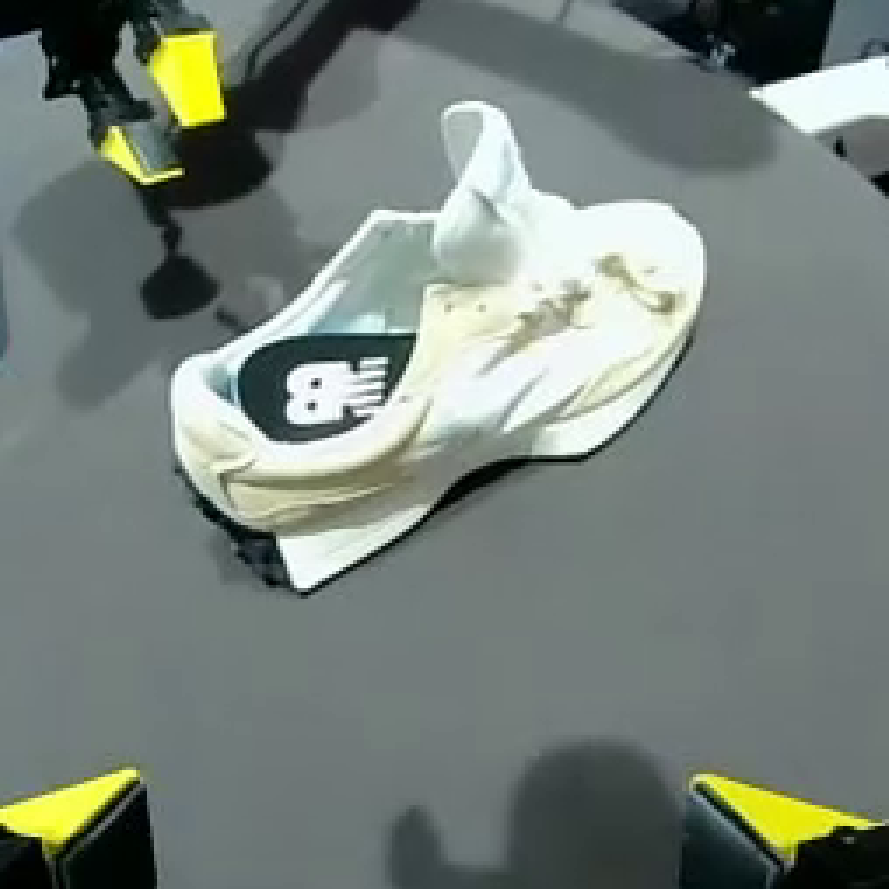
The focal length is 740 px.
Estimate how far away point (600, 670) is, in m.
0.323
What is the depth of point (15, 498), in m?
0.391
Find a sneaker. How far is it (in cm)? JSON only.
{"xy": [446, 355], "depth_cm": 28.5}
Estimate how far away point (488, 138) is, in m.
0.241
